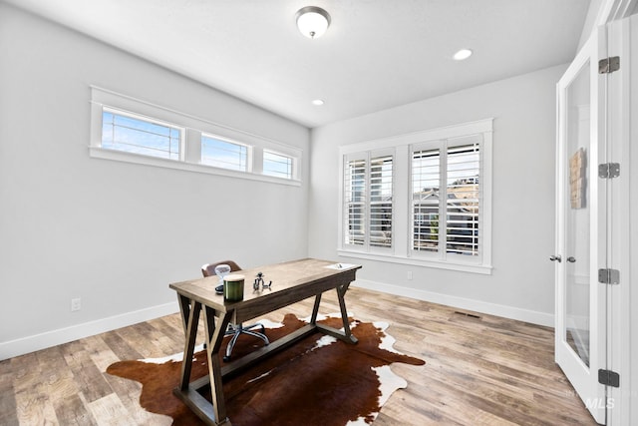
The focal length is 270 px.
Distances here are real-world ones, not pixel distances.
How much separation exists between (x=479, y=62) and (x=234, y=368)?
3863 mm

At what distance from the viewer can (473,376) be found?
2.12 m

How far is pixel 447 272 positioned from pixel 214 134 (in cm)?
373

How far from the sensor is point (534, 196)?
3207mm

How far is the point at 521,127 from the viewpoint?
3291mm

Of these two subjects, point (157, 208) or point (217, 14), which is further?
point (157, 208)

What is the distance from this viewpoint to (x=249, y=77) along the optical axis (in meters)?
3.41

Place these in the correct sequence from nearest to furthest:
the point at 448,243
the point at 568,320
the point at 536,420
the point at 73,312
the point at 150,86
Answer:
the point at 536,420, the point at 568,320, the point at 73,312, the point at 150,86, the point at 448,243

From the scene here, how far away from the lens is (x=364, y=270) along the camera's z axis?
4609 mm

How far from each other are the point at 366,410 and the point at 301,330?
3.79 feet

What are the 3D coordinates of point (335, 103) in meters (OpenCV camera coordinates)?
(0.25, -1.68, 4.19)

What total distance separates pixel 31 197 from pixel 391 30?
3545 mm

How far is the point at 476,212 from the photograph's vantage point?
3.58 meters

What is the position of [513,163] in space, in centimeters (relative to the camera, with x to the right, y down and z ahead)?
(237, -61, 333)

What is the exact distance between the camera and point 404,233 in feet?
13.8

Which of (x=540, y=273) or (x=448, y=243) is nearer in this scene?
(x=540, y=273)

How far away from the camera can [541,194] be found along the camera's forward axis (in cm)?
316

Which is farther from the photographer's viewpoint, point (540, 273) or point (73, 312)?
point (540, 273)

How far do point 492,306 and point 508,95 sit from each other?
8.64 feet

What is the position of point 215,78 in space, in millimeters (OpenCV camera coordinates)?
(-1300, -1695, 3451)

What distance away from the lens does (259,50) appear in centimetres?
283

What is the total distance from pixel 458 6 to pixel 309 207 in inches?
148

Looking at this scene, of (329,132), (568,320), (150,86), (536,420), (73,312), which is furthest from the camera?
(329,132)
